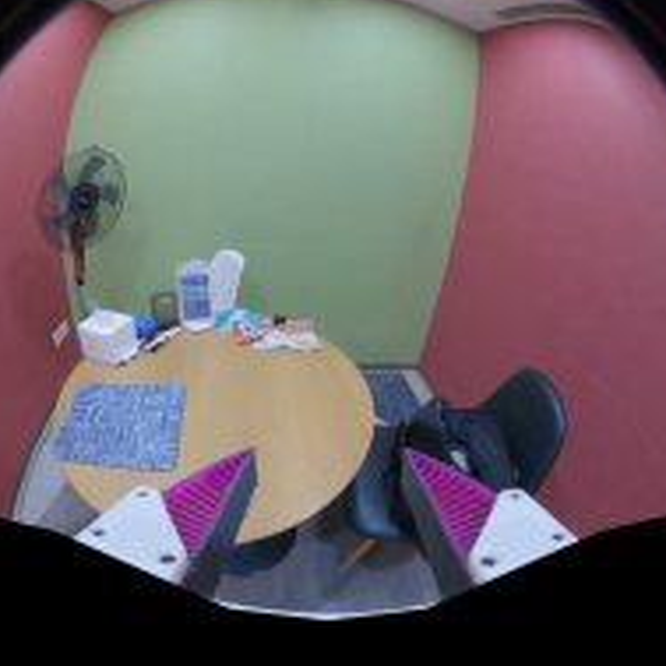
greater camera distance (the white box near (x=103, y=336), the blue patterned mat near (x=111, y=435)) ... the white box
range to pixel (x=280, y=160) ... 136.7 cm
the pale jug near (x=223, y=287) distance from viewpoint ... 124.1 cm
